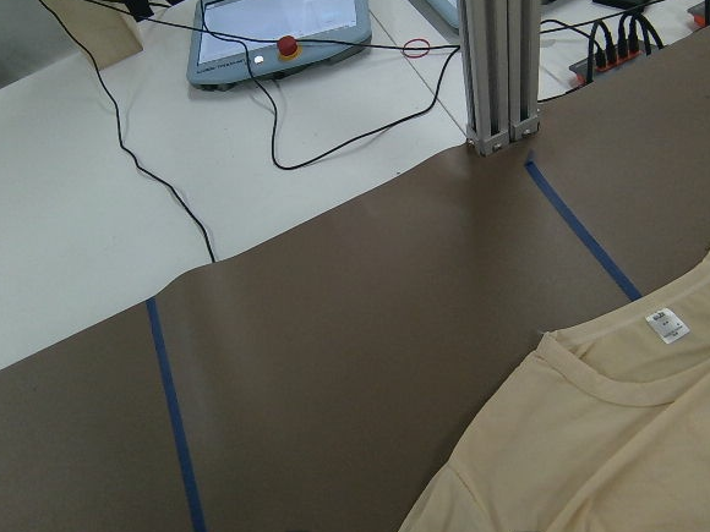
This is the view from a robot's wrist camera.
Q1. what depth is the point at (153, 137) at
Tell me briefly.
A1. Estimated at 87 centimeters.

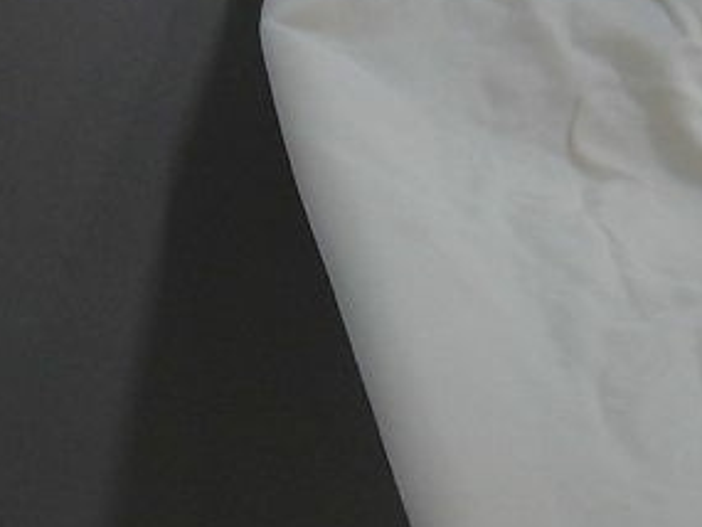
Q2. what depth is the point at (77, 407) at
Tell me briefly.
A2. Estimated at 27 centimeters.

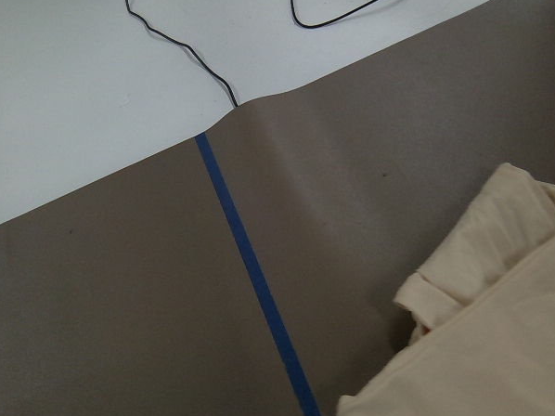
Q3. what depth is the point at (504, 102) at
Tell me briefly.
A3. Estimated at 34 centimeters.

